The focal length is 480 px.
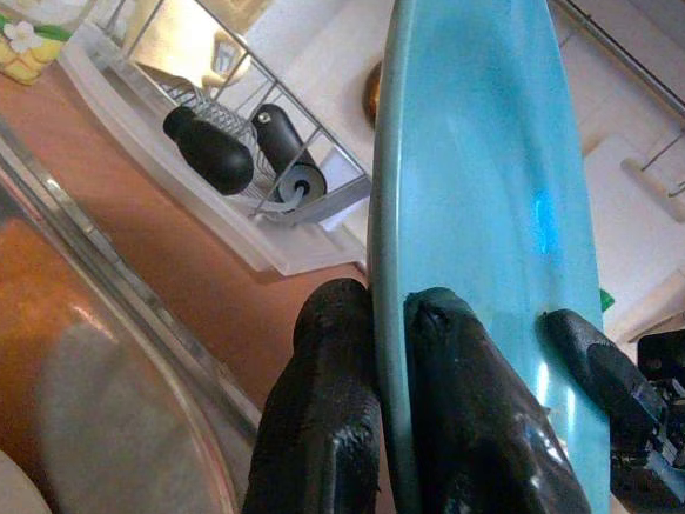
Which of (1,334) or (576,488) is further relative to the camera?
(1,334)

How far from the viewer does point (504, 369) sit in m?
0.066

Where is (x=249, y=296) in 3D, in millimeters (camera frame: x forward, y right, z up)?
(339, -66, -29)

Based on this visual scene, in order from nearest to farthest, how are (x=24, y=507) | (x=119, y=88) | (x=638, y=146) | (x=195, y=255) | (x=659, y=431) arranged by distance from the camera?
(x=24, y=507) → (x=659, y=431) → (x=195, y=255) → (x=119, y=88) → (x=638, y=146)

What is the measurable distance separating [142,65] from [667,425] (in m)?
0.483

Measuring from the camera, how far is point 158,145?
14.50 inches

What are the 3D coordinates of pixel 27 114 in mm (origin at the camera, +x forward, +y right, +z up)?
(290, -192, 87)

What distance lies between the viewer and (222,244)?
37.8 centimetres

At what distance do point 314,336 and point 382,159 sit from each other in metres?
0.029

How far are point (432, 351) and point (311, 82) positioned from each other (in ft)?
2.687

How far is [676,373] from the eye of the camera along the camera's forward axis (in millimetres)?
270

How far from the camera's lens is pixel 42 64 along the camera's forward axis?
1.034 ft

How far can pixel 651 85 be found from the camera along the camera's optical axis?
726mm

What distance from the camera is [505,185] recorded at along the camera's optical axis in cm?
19.8

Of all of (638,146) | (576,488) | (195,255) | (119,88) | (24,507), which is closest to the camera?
(576,488)

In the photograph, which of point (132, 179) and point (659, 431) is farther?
point (132, 179)

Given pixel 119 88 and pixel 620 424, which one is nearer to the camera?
pixel 620 424

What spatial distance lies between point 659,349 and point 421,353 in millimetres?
278

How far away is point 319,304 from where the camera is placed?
7.8cm

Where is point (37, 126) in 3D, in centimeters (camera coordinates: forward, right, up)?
(28.8, -18.5, 7.9)

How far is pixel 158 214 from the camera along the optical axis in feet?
1.071

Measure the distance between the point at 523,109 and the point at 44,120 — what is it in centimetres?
28.4
